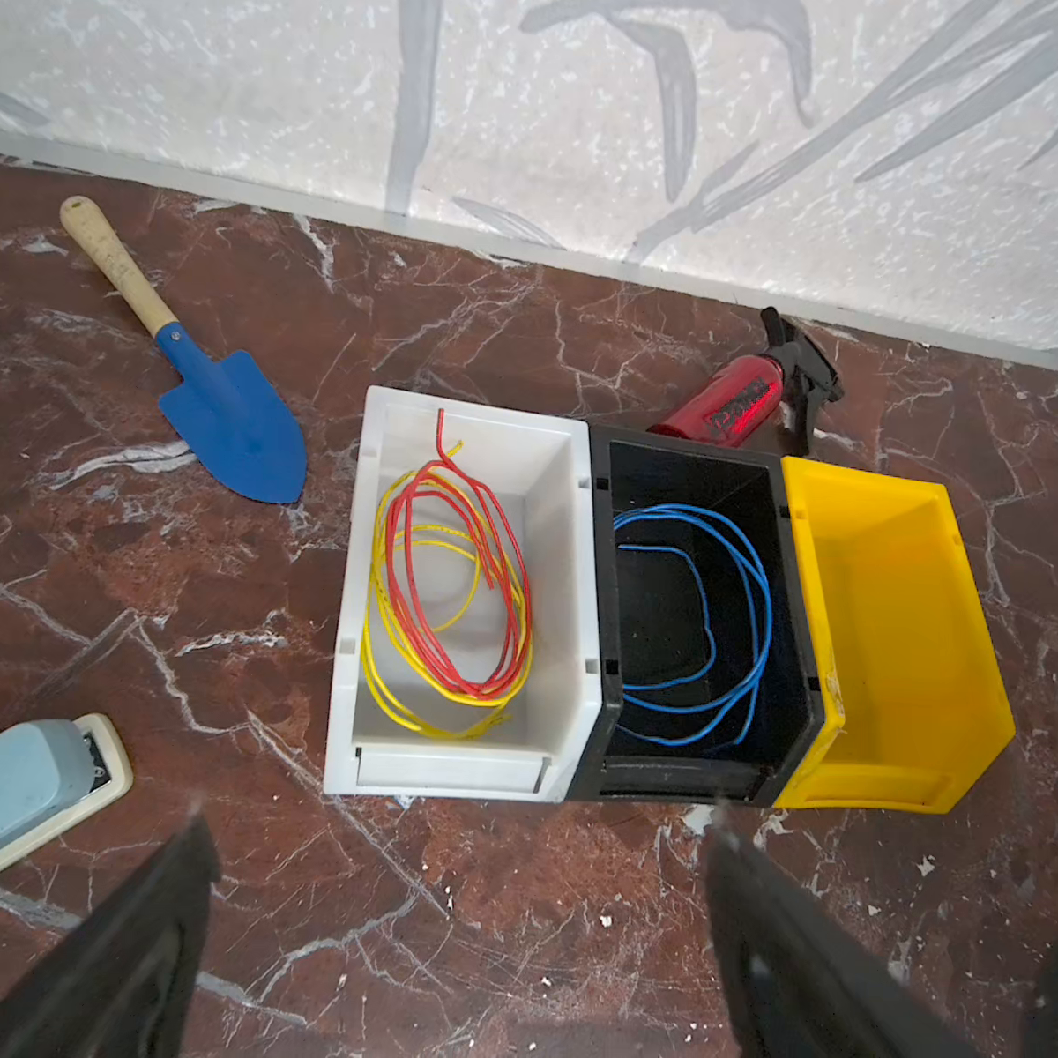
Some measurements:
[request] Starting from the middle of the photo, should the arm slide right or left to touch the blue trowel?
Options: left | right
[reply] left
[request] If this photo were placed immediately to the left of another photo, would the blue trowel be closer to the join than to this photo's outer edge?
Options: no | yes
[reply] no
